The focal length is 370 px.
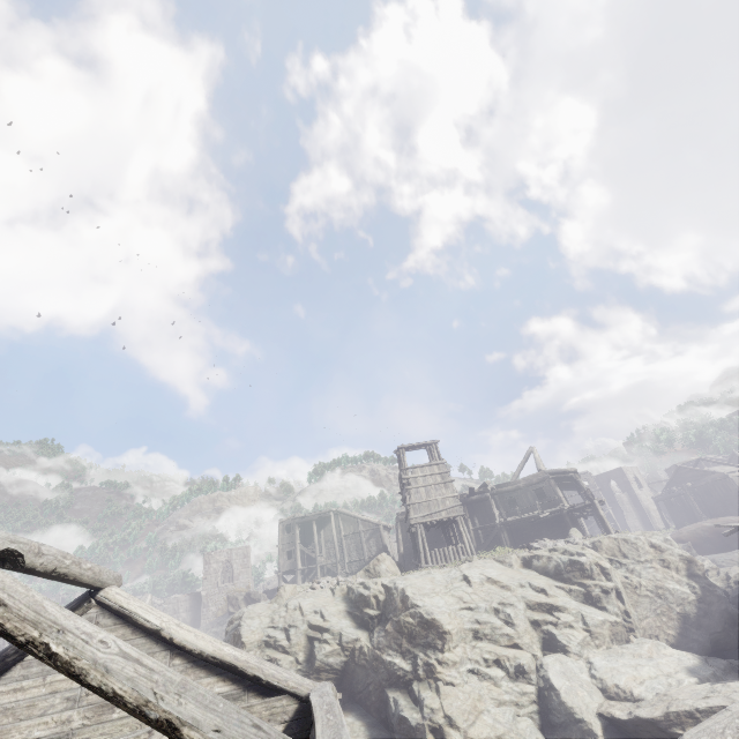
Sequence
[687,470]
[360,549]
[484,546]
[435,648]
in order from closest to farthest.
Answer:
[435,648]
[484,546]
[360,549]
[687,470]

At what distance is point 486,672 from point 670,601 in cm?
1078

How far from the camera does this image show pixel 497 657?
13766 millimetres

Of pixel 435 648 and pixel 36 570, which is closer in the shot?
pixel 36 570

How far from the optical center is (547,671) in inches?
523

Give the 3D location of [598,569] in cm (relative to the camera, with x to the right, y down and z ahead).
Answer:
(1086, 949, 1750)

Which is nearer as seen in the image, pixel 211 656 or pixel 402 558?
pixel 211 656

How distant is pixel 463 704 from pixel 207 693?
1226 cm

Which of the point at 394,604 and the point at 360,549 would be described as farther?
the point at 360,549

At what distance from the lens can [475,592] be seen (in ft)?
52.5

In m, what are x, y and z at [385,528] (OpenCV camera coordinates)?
(1.88, 19.19, 44.66)

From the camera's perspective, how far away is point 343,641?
15.3 metres

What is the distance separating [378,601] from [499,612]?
504 cm

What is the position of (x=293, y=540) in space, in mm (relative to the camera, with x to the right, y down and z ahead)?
(-8808, 19969, 43031)

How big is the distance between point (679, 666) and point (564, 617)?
371 cm

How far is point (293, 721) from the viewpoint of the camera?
7.11 m

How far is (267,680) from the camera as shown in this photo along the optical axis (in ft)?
23.9

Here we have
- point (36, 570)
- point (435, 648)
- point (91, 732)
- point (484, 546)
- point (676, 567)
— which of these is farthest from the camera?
point (484, 546)

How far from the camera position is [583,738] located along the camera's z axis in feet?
37.2

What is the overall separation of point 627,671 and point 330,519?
110 ft

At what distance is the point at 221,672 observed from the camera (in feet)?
24.3

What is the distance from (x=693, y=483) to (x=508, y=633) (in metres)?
54.5

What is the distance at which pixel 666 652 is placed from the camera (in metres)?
15.4
